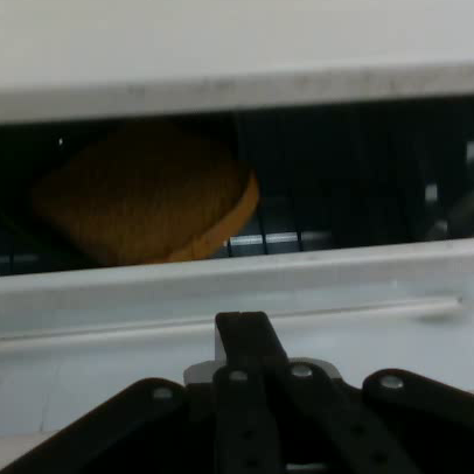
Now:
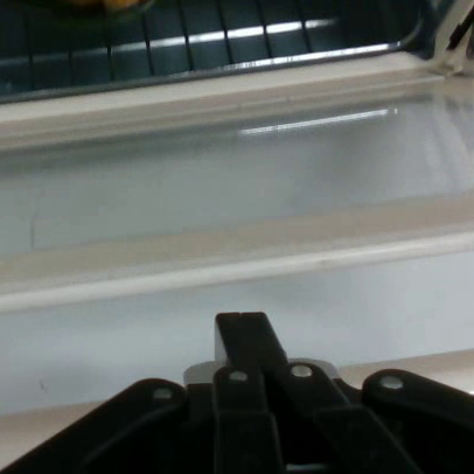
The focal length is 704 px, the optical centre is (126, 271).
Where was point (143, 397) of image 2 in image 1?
on the gripper
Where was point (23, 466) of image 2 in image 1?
on the gripper
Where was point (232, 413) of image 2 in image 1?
on the gripper
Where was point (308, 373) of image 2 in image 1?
on the gripper
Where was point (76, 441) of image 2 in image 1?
on the gripper
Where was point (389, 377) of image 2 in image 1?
on the gripper
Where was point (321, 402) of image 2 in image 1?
on the gripper
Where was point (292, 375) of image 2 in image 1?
on the gripper
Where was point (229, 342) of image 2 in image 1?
on the gripper
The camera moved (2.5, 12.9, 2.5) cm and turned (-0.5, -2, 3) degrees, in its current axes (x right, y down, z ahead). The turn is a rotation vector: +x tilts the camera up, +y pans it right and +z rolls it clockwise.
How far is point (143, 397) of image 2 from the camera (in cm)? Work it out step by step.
Same point in image 1: it moves with the camera, so can't triangulate
Depth by eye ~ 14.0 cm
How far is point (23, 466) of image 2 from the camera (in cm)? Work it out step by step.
Same point in image 1: it moves with the camera, so can't triangulate
Depth by eye ~ 11.9 cm
